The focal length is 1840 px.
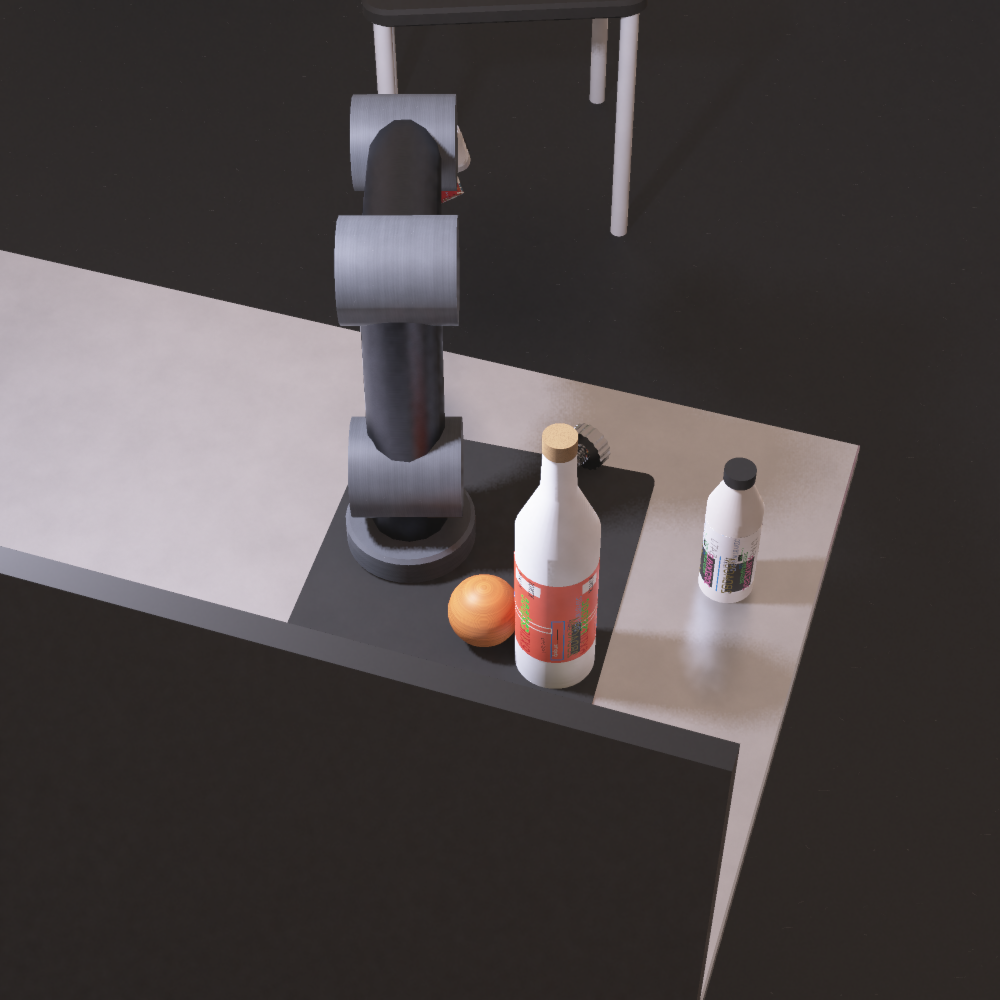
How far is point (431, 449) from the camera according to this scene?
1733 mm

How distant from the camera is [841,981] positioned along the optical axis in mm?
2193

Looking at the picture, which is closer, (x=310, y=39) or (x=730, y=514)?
(x=730, y=514)

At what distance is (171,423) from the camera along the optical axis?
1.967 metres

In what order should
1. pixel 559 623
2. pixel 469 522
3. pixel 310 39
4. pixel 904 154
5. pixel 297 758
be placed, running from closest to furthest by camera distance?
pixel 297 758, pixel 559 623, pixel 469 522, pixel 904 154, pixel 310 39

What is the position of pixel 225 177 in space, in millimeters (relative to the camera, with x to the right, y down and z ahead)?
(-484, -569, 3241)

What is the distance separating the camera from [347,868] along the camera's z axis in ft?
4.185

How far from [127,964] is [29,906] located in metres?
0.094

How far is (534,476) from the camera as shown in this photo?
1.908 m

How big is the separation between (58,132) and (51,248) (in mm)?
328

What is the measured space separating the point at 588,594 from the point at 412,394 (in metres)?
0.246

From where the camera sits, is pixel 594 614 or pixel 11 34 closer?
pixel 594 614

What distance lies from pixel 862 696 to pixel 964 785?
182 mm

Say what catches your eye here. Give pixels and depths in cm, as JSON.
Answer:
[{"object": "bottle", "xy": [732, 534], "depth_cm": 172.0}]

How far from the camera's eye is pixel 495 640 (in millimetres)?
1725

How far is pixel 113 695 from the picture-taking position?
1.210 m

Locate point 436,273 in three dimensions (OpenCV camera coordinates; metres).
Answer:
(-0.056, -0.198, 1.605)

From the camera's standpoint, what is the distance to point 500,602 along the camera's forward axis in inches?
67.51
